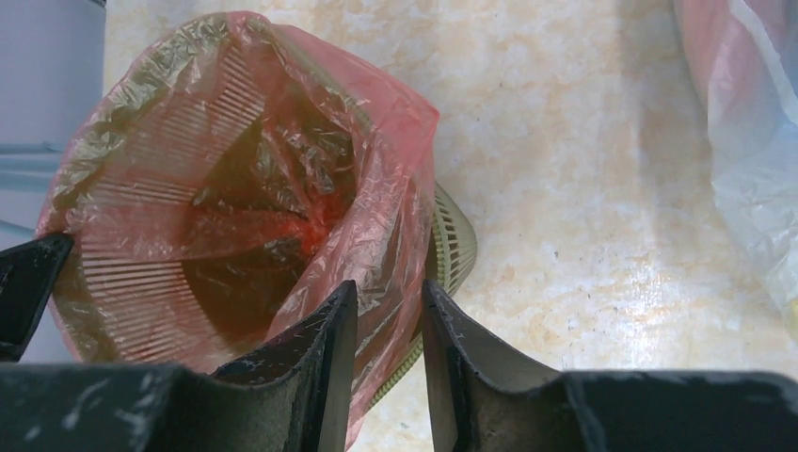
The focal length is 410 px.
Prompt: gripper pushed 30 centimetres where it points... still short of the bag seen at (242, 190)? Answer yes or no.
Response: no

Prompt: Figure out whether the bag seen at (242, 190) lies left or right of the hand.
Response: left

